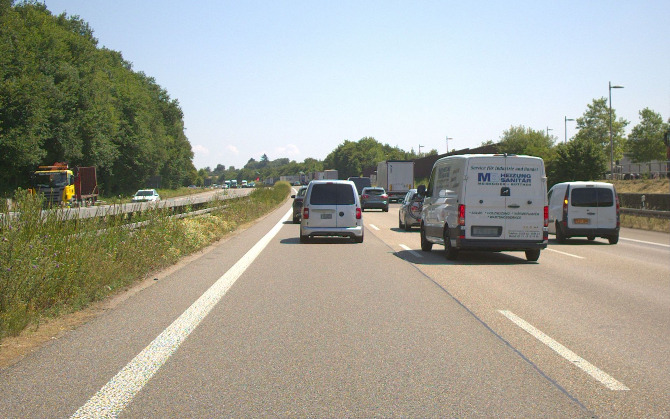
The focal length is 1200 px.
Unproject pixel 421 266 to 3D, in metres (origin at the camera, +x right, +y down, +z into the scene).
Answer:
(1.77, 1.22, 23.96)

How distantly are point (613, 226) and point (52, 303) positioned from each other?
2151 centimetres

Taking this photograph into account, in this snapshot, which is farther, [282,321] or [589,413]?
[282,321]

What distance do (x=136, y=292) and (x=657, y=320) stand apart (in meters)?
7.73

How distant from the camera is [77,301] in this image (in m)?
15.8

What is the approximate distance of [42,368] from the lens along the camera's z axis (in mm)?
10190

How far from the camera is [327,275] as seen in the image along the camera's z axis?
21203 millimetres

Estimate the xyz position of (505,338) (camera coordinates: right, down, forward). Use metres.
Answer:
(1.82, 1.40, 12.63)

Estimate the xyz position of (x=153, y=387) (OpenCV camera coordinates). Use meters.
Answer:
(-1.40, 1.41, 9.31)

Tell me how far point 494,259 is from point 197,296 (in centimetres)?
1108

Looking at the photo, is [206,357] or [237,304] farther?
[237,304]

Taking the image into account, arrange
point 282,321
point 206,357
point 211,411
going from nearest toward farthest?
1. point 211,411
2. point 206,357
3. point 282,321

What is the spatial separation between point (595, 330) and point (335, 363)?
13.4 feet

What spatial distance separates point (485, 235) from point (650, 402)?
1504 centimetres

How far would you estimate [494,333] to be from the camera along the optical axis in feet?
42.6

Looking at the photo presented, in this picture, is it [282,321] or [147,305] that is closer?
[282,321]

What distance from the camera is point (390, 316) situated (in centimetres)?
1451

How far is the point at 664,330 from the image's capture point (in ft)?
44.7

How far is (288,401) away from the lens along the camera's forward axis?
8754mm

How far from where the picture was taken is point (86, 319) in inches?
559

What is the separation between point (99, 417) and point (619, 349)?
230 inches

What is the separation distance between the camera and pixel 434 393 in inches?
363

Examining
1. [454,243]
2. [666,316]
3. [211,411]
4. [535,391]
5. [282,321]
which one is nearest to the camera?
[211,411]
